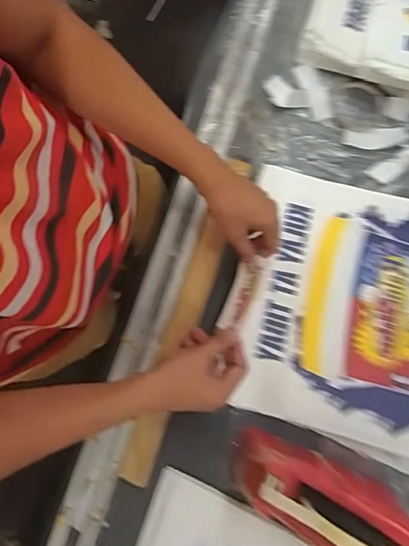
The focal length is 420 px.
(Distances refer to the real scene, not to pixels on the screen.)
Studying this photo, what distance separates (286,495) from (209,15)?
1475 mm

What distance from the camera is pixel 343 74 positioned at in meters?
0.646

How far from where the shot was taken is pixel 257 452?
56.2 cm

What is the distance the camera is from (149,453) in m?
0.610

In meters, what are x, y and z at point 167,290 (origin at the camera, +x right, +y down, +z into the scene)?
(-0.053, 0.011, 0.630)

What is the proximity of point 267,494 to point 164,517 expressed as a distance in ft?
0.544

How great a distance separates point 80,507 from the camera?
63.1cm

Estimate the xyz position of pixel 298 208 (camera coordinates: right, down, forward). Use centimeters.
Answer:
(14.1, -10.8, 64.0)

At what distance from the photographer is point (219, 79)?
0.622m

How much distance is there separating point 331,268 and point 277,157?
181mm

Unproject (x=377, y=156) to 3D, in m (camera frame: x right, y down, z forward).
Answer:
(0.271, -0.190, 0.650)

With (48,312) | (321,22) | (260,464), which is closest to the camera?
(48,312)

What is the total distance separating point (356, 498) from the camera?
57.3 centimetres

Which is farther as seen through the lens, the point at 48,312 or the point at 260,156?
the point at 260,156

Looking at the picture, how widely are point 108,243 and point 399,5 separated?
0.603 metres

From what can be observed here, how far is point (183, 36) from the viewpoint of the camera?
4.800 ft

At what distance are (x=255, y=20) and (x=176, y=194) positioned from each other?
12.70 inches

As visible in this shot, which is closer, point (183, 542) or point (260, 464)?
point (260, 464)

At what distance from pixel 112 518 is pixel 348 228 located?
49.4 centimetres

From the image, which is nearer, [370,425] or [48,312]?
[48,312]

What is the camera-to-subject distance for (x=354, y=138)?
65.4cm

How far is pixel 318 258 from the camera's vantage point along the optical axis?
639 mm

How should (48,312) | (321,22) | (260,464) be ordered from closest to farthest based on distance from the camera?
(48,312) < (260,464) < (321,22)
